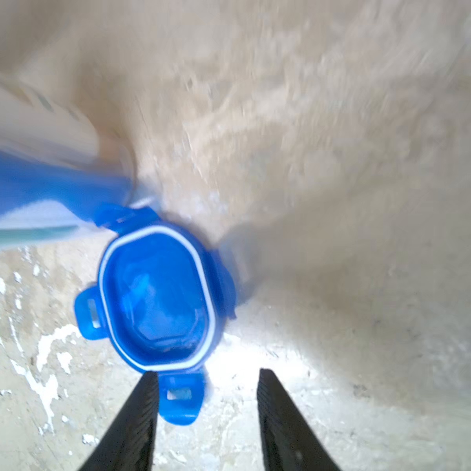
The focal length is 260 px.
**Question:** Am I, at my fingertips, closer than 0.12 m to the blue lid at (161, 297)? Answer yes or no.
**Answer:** Yes

